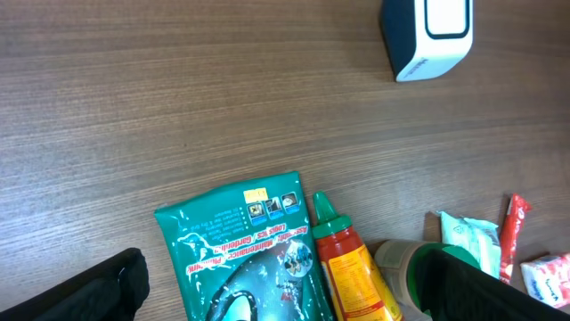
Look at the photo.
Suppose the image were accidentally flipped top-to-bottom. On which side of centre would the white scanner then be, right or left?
right
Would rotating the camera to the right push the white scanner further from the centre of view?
no
